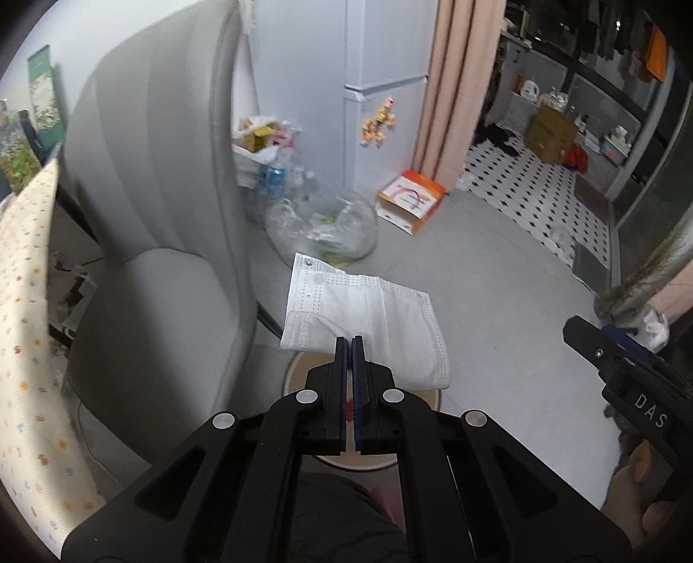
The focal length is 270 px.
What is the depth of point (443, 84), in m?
0.791
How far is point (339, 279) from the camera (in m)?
0.173
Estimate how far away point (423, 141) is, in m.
1.058
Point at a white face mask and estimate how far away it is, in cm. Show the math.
Pixel: (330, 303)
Opposite edges: (288, 299), (446, 351)
Span in pixels = sqrt((446 - 288)^2 + (351 - 299)^2) = 166 px
True span ≈ 10.3 cm
Depth = focal length * true span / span in pixels = 270 * 10.3 / 166 = 16.8 cm
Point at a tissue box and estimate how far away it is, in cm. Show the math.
Pixel: (410, 200)
Opposite edges: (386, 187), (432, 213)
Span in pixels = sqrt((432 - 386)^2 + (213 - 187)^2) = 53 px
True span ≈ 22.5 cm
Depth = focal length * true span / span in pixels = 270 * 22.5 / 53 = 114.6 cm
